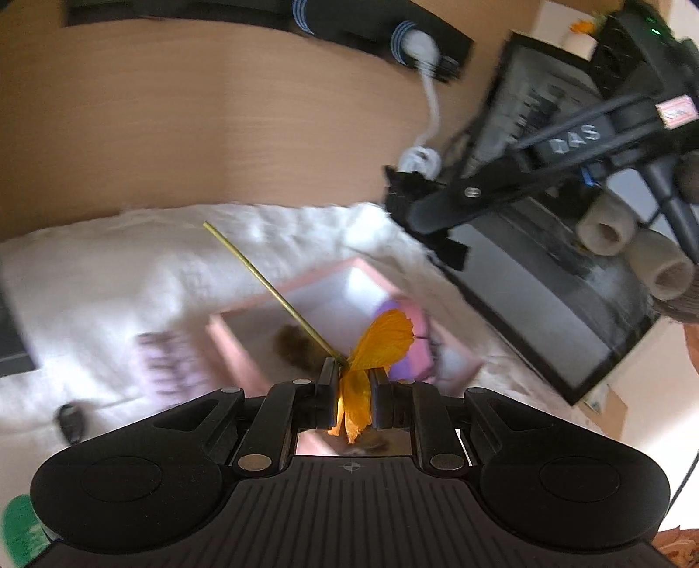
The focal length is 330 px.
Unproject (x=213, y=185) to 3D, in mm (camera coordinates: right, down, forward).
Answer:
(-151, -113, 323)

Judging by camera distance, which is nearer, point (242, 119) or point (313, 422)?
point (313, 422)

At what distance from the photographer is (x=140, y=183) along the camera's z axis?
0.263 m

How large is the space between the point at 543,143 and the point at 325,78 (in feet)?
0.975

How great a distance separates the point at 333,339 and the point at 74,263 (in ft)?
0.924

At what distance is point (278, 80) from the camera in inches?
11.15

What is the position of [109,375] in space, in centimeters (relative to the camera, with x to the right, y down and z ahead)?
(-21.5, 7.8, 22.3)

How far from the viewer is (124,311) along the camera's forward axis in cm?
24.1

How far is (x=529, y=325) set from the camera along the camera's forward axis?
16.00 inches

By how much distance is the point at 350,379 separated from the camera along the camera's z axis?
0.141 metres

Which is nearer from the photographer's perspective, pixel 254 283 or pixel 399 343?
pixel 399 343

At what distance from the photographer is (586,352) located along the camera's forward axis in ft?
1.108

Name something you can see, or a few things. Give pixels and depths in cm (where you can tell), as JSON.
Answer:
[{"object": "artificial flower", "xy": [385, 345], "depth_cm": 15.2}, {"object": "open pink box", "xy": [245, 345]}]

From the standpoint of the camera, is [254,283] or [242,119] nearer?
[242,119]

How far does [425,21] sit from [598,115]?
1.121 feet

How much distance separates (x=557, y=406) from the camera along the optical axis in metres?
0.349

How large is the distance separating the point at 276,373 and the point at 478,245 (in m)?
0.330

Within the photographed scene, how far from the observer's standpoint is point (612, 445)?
0.051m
